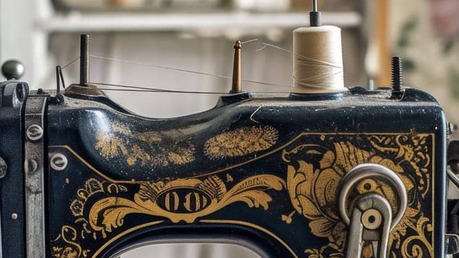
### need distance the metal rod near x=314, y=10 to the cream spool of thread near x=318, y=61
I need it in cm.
3.8 cm

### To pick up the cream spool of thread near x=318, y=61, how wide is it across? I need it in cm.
3.1 cm

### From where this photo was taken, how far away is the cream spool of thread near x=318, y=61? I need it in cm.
107.3 cm

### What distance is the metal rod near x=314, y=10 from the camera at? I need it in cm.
108.9 cm

